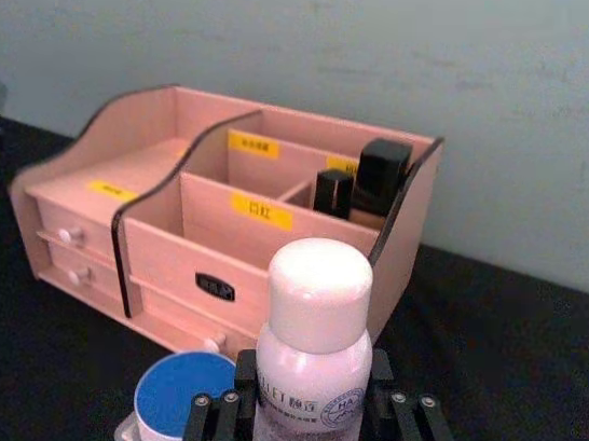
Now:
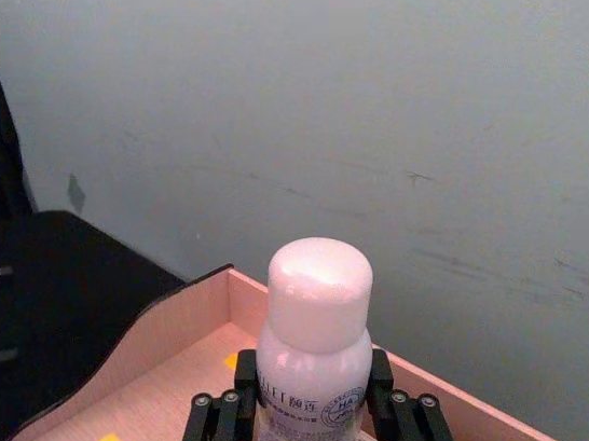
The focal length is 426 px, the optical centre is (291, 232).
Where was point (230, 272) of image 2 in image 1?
[176, 88]
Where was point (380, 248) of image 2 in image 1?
[293, 73]
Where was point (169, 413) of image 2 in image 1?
[140, 173]
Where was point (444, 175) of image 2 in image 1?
[338, 0]
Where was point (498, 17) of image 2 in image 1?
out of view
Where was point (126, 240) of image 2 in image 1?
[57, 128]
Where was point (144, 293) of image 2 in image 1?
hidden
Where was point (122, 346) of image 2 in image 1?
[96, 125]
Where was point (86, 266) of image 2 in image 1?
[21, 144]
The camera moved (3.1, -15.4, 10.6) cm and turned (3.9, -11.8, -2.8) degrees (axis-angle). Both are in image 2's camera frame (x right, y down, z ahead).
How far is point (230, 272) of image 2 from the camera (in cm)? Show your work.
Same point in image 1: (176, 88)
Lens distortion: small
Corrected for the turn = (176, 88) rotated by (-3.9, 11.8, 2.8) degrees = (274, 121)
Parallax in y = 121 - 272 = -151 px
Pixels from centre = 121 - 232 = -111 px
Depth = (focal length * move down - pixels from centre * move ahead) / parallax = (426 * (-15.4) - (-111) * 10.6) / (-151) = (-6560.4 - (-1176.6)) / (-151) = -5383.8 / (-151) = 35.7 cm
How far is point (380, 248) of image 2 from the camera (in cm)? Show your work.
Same point in image 1: (293, 73)
Lens distortion: small
Corrected for the turn = (293, 73) rotated by (-3.9, 11.8, 2.8) degrees = (388, 104)
Parallax in y = 104 - 248 = -144 px
Pixels from centre = 104 - 232 = -128 px
Depth = (focal length * move down - pixels from centre * move ahead) / parallax = (426 * (-15.4) - (-128) * 10.6) / (-144) = (-6560.4 - (-1356.8)) / (-144) = -5203.6 / (-144) = 36.1 cm
